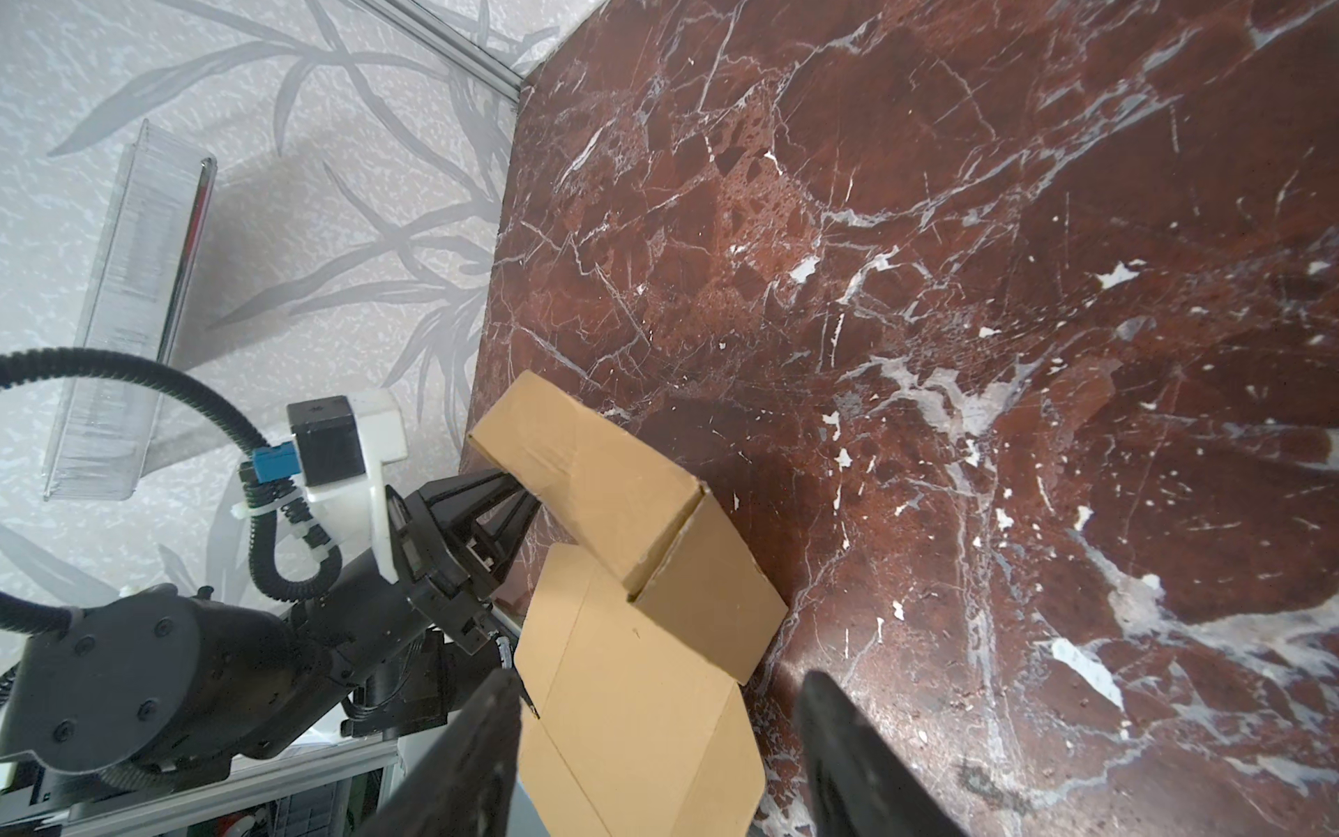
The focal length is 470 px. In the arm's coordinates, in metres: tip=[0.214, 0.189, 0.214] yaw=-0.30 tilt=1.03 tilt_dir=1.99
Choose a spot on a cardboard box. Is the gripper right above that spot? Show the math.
Cardboard box: pixel (630, 503)
Spot straight below the gripper: (967, 607)
Error right in the picture ~ -0.088 m
Error up in the picture ~ 0.043 m
Picture right, in the arm's axes = (cos(yaw), sin(yaw)) = (cos(-0.30), sin(-0.30)) = (0.955, -0.296)
Picture up, in the arm's axes = (-sin(yaw), cos(yaw)) = (0.296, 0.955)
Move = error right * picture right + error up * picture up = -0.088 * (0.955, -0.296) + 0.043 * (0.296, 0.955) = (-0.071, 0.067) m
Goal = tip + move = (0.214, 0.189) + (-0.071, 0.067) = (0.143, 0.256) m
Length of the move = sqrt((-0.071)**2 + 0.067**2) = 0.098 m
Lined up (within 0.02 m)? 0.098 >= 0.02, so no
